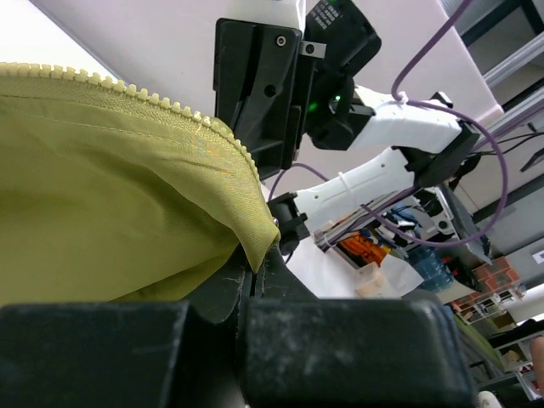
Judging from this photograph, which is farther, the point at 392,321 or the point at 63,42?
the point at 63,42

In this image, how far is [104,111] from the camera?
0.109 m

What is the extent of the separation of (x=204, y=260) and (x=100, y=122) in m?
0.070

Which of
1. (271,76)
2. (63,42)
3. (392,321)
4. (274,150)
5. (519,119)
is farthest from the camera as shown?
(519,119)

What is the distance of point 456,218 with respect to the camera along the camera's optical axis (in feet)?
2.312

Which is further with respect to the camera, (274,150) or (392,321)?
(274,150)

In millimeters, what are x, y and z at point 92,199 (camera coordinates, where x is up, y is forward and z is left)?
(2, 142, 78)

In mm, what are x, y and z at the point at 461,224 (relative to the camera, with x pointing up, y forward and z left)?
(-43, 697, -394)

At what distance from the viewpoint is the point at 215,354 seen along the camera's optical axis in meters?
0.052

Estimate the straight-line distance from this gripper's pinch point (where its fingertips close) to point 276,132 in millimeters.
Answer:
130

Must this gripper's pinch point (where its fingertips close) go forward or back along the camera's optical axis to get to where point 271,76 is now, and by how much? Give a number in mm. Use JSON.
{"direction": "forward", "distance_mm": 76}

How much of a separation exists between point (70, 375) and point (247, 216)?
92 mm

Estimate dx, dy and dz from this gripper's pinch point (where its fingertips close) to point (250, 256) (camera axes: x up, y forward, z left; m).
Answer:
(0.001, -0.036, 0.002)

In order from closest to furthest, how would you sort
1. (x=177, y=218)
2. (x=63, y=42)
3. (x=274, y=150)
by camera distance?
(x=177, y=218)
(x=274, y=150)
(x=63, y=42)

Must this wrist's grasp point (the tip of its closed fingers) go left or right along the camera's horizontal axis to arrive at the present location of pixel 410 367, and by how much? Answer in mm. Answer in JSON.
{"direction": "right", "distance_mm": 19}

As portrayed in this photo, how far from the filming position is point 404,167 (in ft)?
1.704

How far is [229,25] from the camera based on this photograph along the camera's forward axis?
8.78 inches

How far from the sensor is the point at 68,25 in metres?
0.685

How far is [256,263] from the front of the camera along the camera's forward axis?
0.110 m

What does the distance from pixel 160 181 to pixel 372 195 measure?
46.0cm

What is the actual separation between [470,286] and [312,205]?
15.691 ft

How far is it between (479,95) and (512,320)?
5.212m

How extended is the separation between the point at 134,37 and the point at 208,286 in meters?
0.770

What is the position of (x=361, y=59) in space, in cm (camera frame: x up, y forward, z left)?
(13.8, 31.5, -8.2)

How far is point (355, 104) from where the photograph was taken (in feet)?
1.252

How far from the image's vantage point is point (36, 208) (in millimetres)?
144

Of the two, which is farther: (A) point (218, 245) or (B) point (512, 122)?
(B) point (512, 122)
